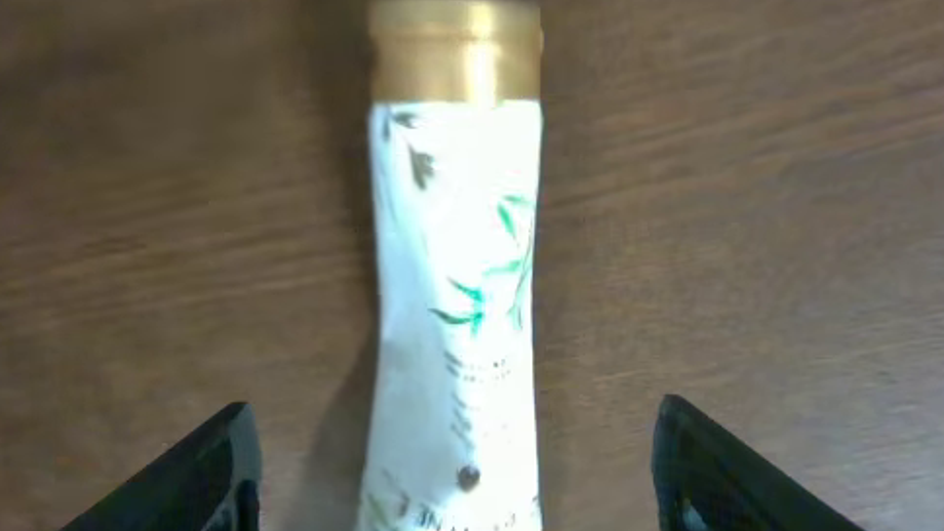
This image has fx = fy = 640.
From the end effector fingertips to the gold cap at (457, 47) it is 9.7 centimetres.
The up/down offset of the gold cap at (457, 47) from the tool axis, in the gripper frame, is 3.9 centimetres up.
